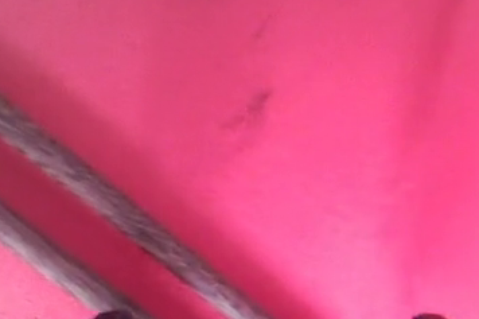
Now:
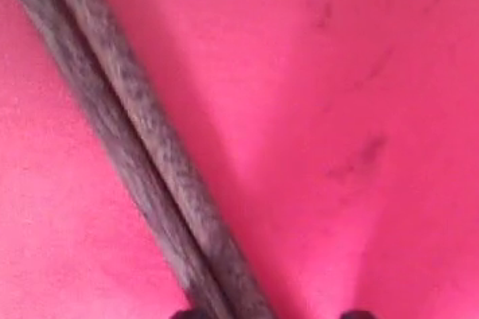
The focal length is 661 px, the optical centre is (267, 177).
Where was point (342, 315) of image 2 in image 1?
on the gripper
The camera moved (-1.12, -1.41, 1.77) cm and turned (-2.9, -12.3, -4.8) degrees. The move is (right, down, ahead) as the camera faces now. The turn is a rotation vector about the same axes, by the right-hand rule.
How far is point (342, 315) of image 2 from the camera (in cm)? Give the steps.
Match in image 1: it moves with the camera, so can't triangulate
Depth ≈ 11.5 cm
